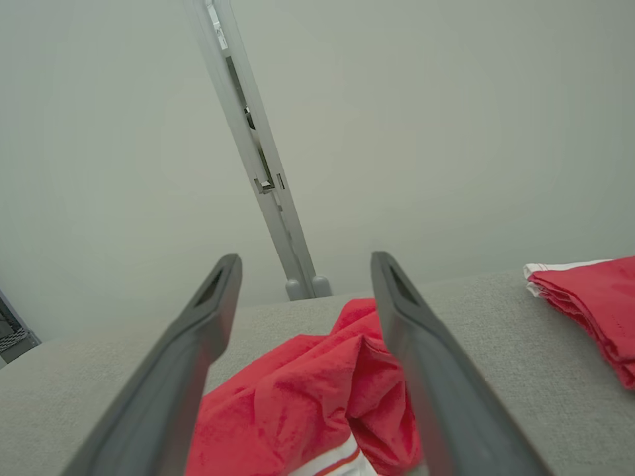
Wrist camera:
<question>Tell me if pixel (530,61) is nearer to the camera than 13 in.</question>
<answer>no</answer>
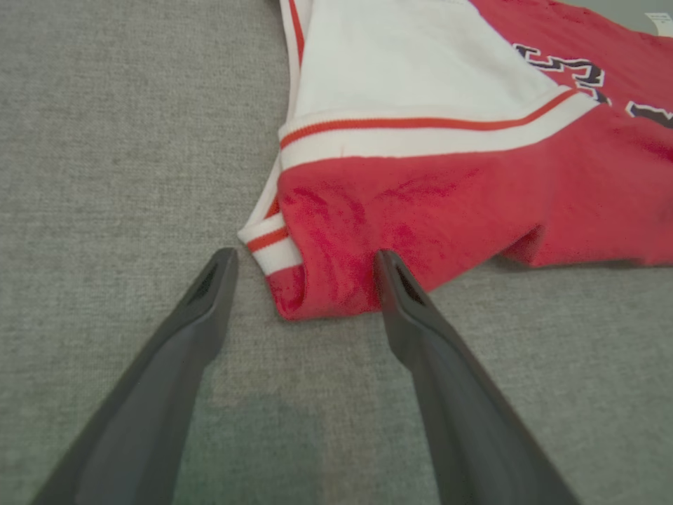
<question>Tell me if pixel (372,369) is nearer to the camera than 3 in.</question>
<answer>no</answer>
